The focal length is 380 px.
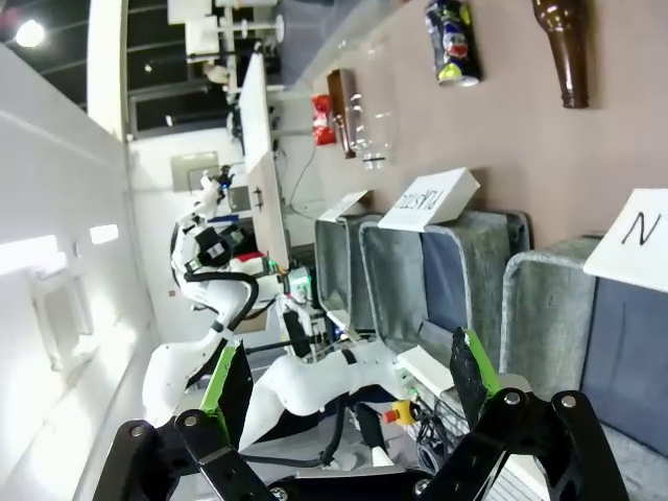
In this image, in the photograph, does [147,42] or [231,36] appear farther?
[147,42]

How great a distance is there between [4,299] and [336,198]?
7.074ft

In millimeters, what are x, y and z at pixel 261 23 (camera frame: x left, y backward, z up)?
(967, -4366, 3127)

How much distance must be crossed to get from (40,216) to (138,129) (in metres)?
3.21

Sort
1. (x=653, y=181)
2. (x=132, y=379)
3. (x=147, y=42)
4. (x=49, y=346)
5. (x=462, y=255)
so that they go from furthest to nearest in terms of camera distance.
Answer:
(x=147, y=42) → (x=132, y=379) → (x=49, y=346) → (x=462, y=255) → (x=653, y=181)

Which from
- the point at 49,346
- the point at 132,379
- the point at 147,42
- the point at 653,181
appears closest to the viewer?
the point at 653,181

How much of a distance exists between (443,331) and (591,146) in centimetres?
38.8

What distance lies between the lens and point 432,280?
60.7 centimetres

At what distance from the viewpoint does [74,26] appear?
384.1 cm

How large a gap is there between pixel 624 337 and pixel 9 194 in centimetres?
300.9

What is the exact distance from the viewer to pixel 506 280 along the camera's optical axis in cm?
30.6

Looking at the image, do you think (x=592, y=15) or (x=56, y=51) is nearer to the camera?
(x=592, y=15)

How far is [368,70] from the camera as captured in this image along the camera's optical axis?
2.246ft

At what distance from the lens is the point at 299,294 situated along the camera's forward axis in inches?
82.80

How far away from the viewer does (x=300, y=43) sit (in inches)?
152.78

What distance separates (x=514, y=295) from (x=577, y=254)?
0.257 ft

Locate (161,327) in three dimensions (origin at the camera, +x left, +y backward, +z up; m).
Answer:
(2.635, -5.355, -1.063)

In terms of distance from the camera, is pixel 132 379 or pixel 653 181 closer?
pixel 653 181

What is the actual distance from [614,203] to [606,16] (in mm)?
172

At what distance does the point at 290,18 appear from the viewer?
157.87 inches

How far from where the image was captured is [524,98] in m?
0.35

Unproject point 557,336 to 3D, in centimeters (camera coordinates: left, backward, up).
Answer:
(-22.6, -33.3, -8.0)

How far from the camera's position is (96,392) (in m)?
2.65
